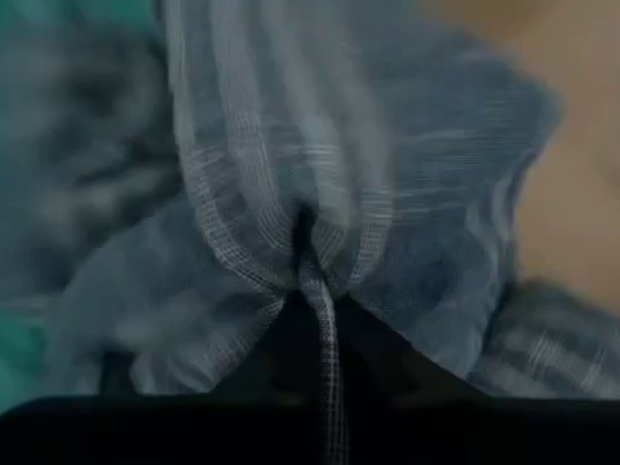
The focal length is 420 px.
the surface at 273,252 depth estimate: 4.3 inches.
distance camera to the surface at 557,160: 11.5 inches.
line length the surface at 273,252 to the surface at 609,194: 11.2 inches.
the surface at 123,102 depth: 8.2 inches.
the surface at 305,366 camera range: 2.6 inches.
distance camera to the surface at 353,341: 3.0 inches.
